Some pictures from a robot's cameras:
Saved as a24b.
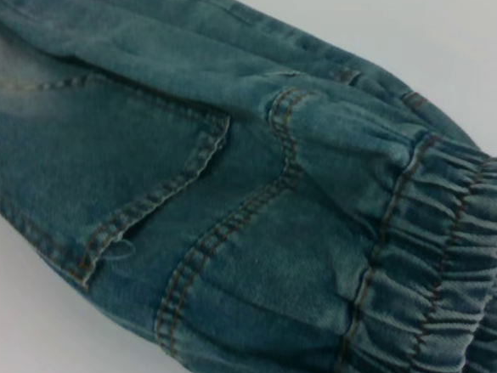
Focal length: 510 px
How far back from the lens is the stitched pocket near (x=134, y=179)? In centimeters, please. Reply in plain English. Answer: The camera is 23.9 centimetres from the stitched pocket near (x=134, y=179).
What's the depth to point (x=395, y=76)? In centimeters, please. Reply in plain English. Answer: It's about 28.3 centimetres away.
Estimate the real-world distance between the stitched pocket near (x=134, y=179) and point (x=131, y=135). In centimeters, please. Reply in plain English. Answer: Somewhere around 2.6 centimetres.
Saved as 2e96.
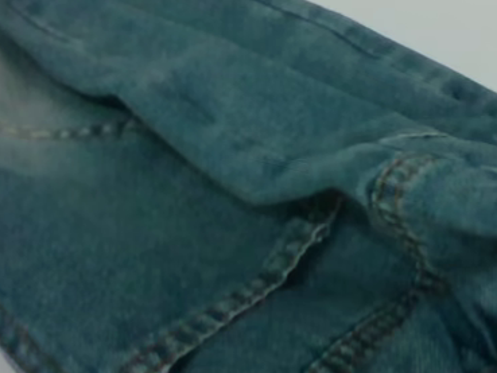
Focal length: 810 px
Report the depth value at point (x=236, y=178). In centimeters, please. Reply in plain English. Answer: The camera is 26.7 centimetres from point (x=236, y=178).
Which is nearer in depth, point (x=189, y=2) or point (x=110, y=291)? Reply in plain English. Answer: Point (x=110, y=291), it seems.
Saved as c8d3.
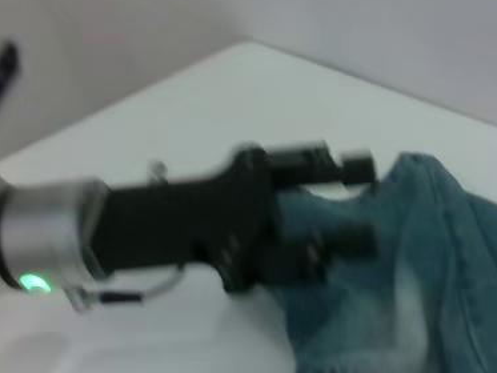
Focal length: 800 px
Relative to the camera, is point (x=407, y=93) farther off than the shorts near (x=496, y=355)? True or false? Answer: true
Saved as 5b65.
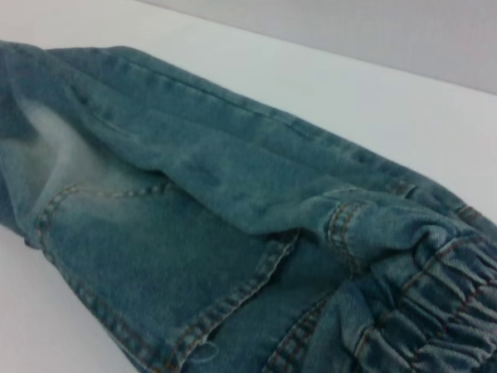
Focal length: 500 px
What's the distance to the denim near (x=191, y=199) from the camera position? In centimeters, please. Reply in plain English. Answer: The camera is 30.4 centimetres from the denim near (x=191, y=199).
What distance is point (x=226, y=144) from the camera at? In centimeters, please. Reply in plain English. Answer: Somewhere near 32.3 centimetres.
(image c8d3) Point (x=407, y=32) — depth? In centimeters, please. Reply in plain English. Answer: I'd estimate 69.8 centimetres.
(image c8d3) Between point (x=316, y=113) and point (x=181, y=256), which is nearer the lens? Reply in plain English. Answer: Going with point (x=181, y=256).
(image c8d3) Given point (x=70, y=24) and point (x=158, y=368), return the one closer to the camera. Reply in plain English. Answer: Point (x=158, y=368).
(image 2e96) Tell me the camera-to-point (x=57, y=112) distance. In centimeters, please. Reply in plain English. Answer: 30.1 centimetres from the camera.
